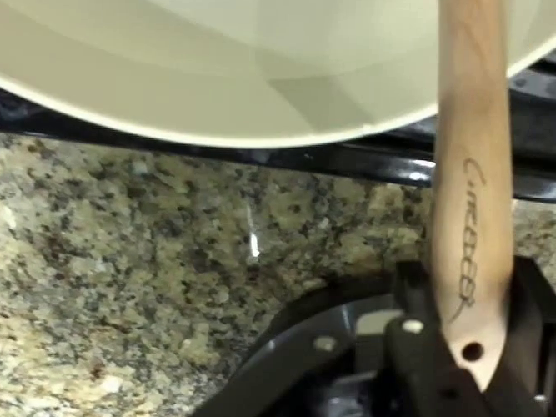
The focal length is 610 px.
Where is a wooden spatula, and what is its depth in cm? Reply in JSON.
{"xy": [473, 239], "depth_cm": 16.0}
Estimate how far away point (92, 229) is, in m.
0.344
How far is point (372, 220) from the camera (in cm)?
36.7
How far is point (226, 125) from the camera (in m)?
0.213
